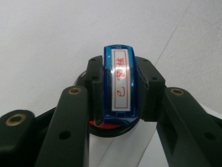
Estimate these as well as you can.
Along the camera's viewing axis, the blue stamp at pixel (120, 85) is 10.1 cm out.
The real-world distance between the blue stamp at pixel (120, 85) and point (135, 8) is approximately 13.2 cm.
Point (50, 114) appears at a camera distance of 7.7 cm.
